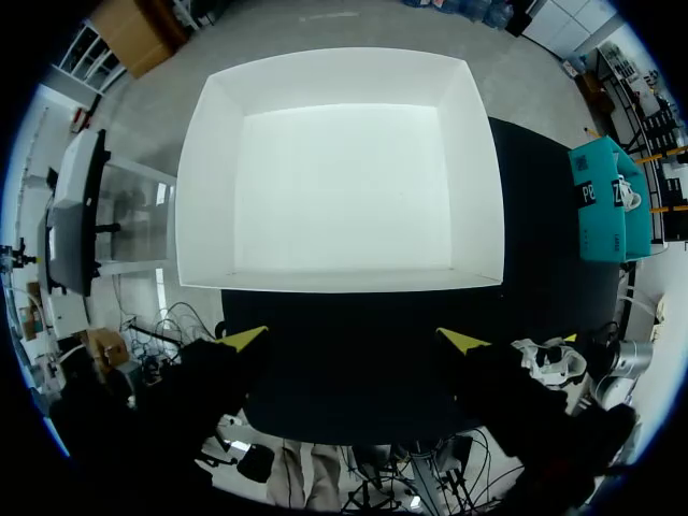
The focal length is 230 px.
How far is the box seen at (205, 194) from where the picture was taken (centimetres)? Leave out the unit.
27.2
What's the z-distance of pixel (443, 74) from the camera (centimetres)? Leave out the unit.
25.0
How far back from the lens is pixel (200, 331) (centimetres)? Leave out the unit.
118.4
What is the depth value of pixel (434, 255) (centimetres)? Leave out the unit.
35.0
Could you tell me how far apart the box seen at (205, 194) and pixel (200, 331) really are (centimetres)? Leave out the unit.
133.1
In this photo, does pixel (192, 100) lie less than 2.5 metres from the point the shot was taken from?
Yes
